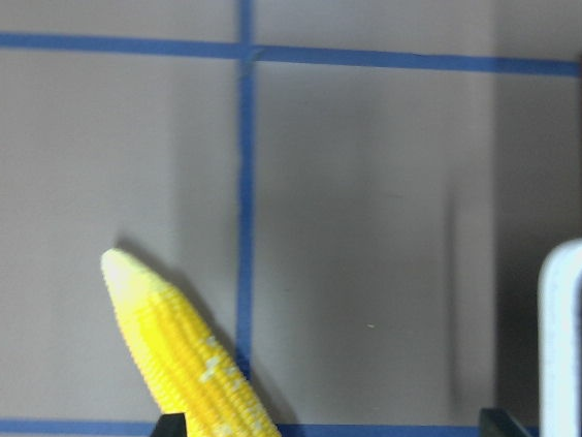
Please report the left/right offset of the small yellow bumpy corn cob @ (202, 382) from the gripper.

left 6.7 cm

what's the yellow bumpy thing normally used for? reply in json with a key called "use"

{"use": "it looks like corn on the cob, which is normally eaten as food, though this one could be a toy version for pretend play"}

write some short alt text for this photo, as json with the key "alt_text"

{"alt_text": "a yellow corn cob lying on a grey surface marked with blue lines, with part of a white object at the right edge"}

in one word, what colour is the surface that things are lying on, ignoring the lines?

grey

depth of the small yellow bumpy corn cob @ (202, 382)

28.8 cm

